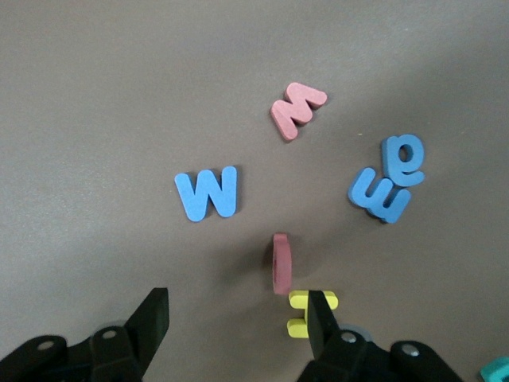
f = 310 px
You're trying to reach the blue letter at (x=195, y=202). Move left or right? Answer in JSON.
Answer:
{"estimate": "left"}
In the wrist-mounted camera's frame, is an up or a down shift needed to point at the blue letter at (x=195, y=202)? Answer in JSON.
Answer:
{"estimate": "up"}
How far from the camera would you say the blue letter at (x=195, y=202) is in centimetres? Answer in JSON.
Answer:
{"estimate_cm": 19.2}
